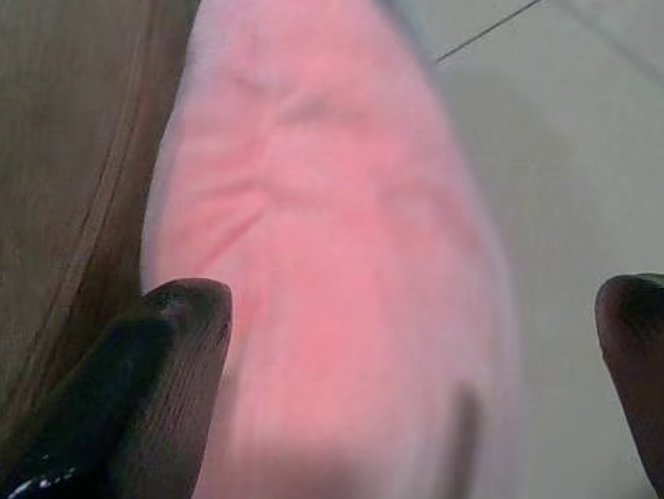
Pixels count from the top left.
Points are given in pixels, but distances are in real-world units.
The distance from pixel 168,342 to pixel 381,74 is 151 mm.
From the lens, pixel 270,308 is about 162 mm away.
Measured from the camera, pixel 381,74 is 204 mm away.
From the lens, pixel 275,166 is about 186 mm away.
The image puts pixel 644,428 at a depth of 85 mm.
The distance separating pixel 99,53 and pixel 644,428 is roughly 193 mm.
